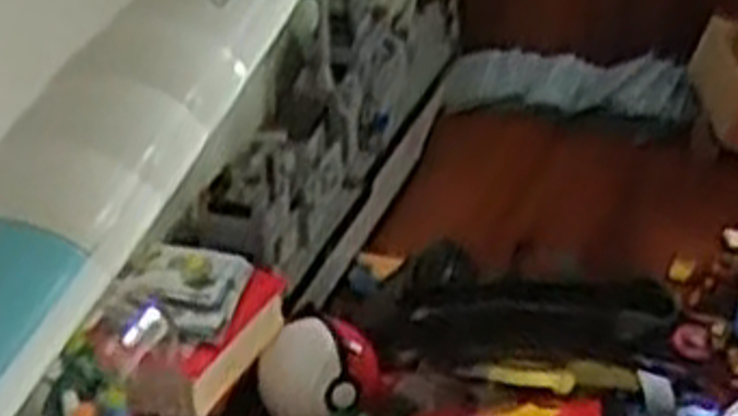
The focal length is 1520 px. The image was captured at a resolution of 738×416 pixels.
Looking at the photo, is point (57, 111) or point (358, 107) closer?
point (57, 111)

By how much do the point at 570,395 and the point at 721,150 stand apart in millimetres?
537

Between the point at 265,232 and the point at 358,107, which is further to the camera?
the point at 358,107

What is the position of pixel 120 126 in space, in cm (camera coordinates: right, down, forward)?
(-7.9, -2.6, 49.2)

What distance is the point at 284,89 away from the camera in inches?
46.86

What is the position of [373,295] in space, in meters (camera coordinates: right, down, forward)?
(0.003, 0.067, 1.165)

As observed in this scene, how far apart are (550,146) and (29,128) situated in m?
1.004

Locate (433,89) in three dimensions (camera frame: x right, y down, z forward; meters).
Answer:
(0.060, -0.109, 1.408)

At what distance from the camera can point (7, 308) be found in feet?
1.461

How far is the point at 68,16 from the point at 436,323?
39.3 centimetres

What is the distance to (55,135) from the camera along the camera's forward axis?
49.7cm

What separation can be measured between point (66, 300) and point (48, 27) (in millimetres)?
695

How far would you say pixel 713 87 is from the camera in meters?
1.459

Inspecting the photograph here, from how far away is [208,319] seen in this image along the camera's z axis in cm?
92.8

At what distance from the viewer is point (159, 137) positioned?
0.499m

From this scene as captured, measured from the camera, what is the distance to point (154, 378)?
2.875 ft

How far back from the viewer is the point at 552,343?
2.996 feet

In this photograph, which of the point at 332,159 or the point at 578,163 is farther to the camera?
the point at 578,163

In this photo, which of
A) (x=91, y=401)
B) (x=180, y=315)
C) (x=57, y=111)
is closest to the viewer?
(x=57, y=111)

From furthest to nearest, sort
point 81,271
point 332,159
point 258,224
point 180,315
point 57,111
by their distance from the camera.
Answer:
point 332,159 > point 258,224 > point 180,315 > point 57,111 > point 81,271

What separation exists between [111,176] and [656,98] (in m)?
1.029

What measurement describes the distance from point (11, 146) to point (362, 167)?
73.4 centimetres

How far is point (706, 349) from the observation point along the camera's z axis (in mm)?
1066
